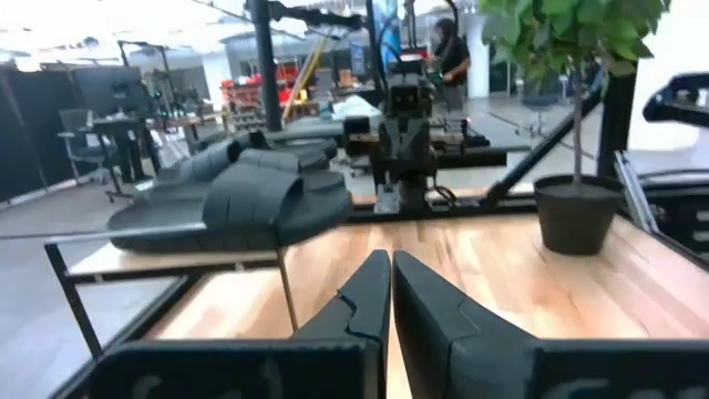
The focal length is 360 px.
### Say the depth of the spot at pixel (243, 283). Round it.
approx. 0.56 metres

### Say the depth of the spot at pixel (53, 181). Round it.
approx. 4.48 metres

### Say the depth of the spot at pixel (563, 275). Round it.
approx. 0.49 metres

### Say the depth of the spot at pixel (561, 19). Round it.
approx. 0.39 metres

